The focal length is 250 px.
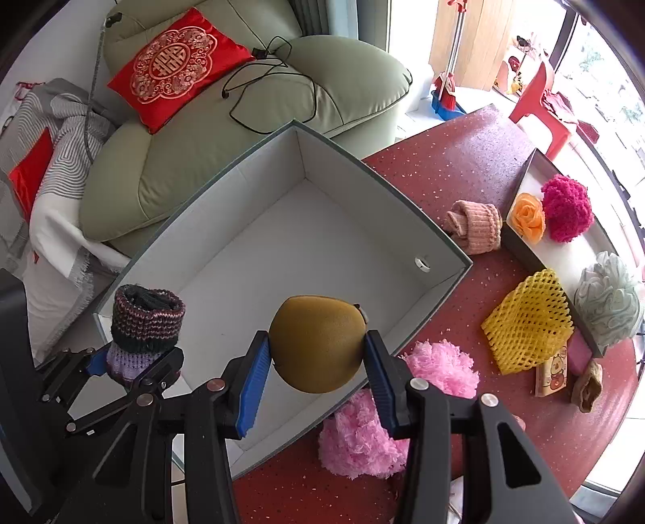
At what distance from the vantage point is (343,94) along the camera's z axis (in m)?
0.45

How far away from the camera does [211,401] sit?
0.219 feet

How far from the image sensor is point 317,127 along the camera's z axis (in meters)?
0.49

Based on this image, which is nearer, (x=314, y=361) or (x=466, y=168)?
(x=314, y=361)

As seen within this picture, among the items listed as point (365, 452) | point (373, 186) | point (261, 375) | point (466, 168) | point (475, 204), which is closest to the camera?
point (261, 375)

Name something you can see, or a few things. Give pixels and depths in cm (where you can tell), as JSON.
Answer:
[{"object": "tray", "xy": [520, 242], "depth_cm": 22.1}, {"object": "green armchair", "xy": [242, 133], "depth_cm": 46.9}, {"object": "pink knit roll", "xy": [476, 226], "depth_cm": 21.3}, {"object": "box", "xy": [403, 194]}, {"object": "red table", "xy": [464, 153], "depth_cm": 29.4}]

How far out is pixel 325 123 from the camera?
0.49m

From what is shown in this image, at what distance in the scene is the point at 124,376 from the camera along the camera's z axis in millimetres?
122

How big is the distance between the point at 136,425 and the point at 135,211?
0.61 m

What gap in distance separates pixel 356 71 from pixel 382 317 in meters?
0.56

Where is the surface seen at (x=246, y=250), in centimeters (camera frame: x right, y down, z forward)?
(-8.1, -2.9, 28.1)

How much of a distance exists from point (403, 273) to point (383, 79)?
1.639 ft

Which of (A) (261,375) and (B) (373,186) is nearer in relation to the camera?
(A) (261,375)

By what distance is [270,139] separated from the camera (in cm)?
20.3

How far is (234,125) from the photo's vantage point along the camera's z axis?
1.532 feet

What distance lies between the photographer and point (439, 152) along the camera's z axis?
0.30 metres

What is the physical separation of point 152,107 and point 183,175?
14.25 inches

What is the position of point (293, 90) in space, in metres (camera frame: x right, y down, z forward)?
(-0.053, -0.432, 0.460)
